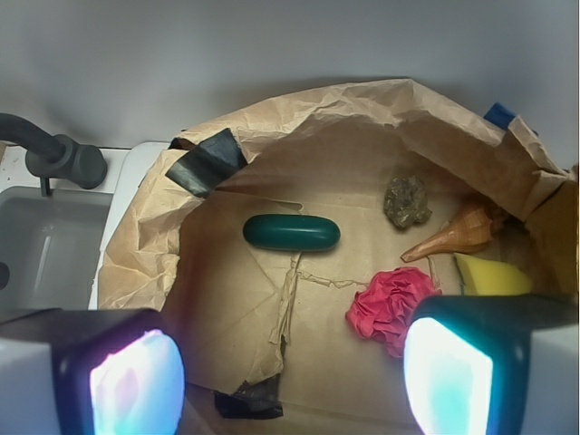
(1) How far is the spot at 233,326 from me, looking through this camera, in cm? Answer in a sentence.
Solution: In this image, the depth of the spot at 233,326 is roughly 22.1 centimetres.
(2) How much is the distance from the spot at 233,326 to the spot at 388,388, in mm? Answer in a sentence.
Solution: The vector from the spot at 233,326 to the spot at 388,388 has a length of 118 millimetres.
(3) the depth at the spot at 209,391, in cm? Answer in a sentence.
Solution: The camera sees the spot at 209,391 at a depth of 21.2 centimetres.
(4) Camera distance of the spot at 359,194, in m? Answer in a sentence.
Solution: In camera coordinates, the spot at 359,194 has a depth of 0.238 metres.
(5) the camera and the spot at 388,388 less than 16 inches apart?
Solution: Yes
